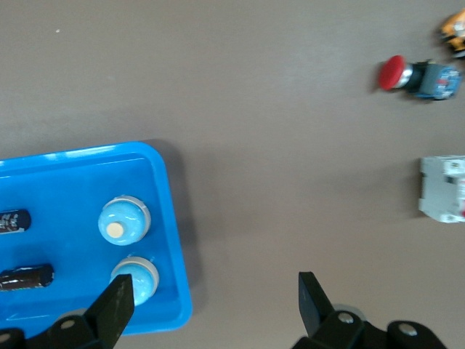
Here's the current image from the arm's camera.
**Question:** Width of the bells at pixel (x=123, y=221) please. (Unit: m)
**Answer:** Roughly 0.062 m

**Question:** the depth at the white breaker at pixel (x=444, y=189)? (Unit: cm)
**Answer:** Roughly 32.4 cm

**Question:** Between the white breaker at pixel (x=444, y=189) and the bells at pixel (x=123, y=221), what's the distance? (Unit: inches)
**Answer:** Roughly 15.1 in

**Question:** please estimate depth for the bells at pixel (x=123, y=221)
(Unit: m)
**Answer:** Roughly 0.346 m

